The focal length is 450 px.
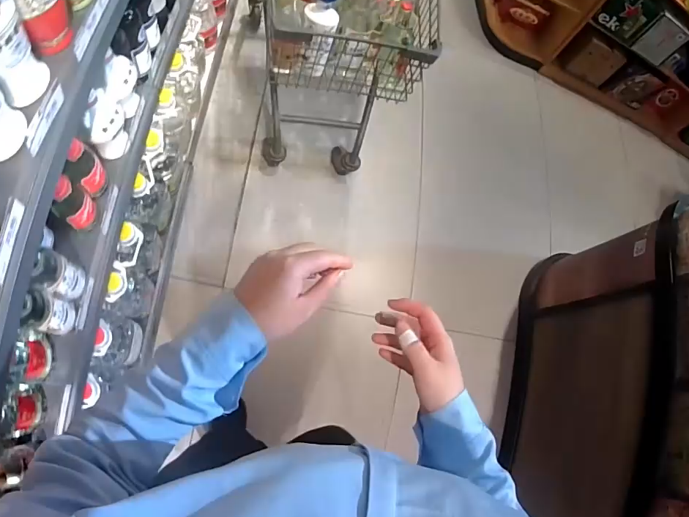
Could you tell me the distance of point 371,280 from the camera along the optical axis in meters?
1.410

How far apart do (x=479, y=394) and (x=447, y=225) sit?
56.7 centimetres

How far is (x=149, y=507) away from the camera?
200mm

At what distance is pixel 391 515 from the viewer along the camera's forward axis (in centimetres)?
25.5

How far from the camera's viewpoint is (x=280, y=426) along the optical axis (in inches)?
49.47

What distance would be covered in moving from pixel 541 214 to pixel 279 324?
4.897ft

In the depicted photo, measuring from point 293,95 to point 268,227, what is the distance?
0.483 m

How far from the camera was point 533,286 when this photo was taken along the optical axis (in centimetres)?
150.3

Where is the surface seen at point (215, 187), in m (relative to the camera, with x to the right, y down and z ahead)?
(-0.399, -0.224, 1.359)

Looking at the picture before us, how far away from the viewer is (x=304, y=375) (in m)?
1.324

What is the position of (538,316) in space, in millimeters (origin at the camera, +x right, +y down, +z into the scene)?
(647, 184, 1371)

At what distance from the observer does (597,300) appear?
3.692 ft

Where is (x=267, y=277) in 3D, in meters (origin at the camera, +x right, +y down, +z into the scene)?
(-0.067, 0.016, 0.386)

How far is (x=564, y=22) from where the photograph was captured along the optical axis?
5.046ft

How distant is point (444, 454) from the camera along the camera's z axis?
16.23 inches
